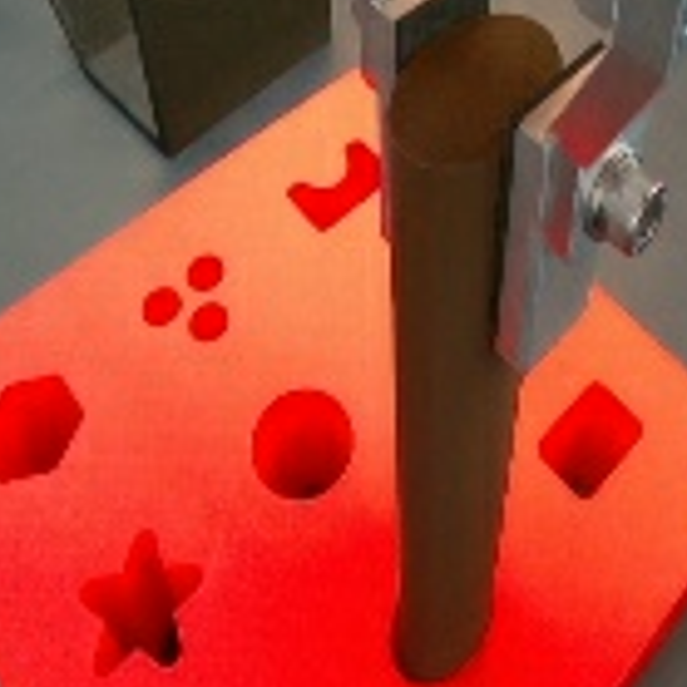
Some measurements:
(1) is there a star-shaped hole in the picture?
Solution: yes, there is
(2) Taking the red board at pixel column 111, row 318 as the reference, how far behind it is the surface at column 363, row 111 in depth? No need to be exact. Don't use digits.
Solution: Fifty-three millimetres.
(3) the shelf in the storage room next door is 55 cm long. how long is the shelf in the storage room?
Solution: the shelf is 55 cm long.
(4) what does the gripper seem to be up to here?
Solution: it seems to be trying to fit a brown peg into a matching hole in the red board.
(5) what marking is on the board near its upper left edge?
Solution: there's a cluster of three small red dots.
